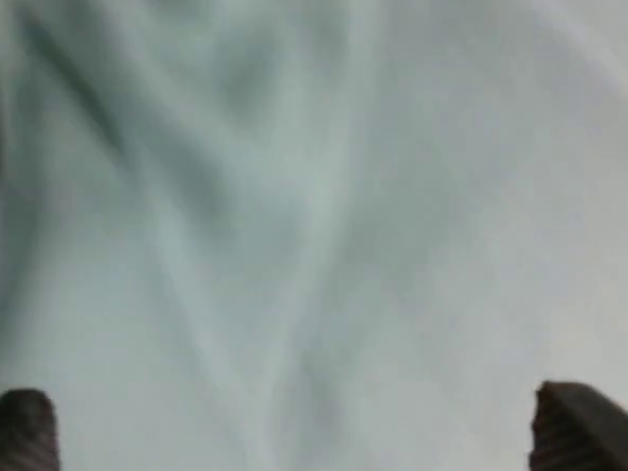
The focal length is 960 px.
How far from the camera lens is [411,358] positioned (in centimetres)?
24.0

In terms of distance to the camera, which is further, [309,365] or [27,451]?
[309,365]

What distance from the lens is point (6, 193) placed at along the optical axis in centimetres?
19.0

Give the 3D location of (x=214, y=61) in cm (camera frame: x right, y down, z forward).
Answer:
(-2.1, -3.6, 19.9)

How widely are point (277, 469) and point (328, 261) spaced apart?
0.173ft

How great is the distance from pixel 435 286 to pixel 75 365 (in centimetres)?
8.8

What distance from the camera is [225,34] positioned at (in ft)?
0.651

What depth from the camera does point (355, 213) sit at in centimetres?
22.2

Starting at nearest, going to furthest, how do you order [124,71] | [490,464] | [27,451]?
[27,451]
[124,71]
[490,464]

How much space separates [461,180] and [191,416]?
8.4 centimetres

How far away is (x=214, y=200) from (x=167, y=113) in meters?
0.022

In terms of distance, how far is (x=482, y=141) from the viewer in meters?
0.230

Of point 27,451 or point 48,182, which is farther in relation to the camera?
point 48,182

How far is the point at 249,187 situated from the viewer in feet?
0.691

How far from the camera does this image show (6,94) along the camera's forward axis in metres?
0.185

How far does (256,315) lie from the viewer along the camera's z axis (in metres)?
0.220

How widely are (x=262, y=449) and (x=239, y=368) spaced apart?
22 millimetres

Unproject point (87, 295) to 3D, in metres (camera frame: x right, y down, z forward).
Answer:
(-0.048, 0.013, 0.203)

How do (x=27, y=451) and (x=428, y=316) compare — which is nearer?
(x=27, y=451)

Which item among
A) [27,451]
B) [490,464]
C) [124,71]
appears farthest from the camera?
[490,464]

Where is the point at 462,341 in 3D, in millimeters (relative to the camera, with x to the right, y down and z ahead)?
(37, 27, 244)

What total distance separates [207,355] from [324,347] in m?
0.029

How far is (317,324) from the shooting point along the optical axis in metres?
0.227
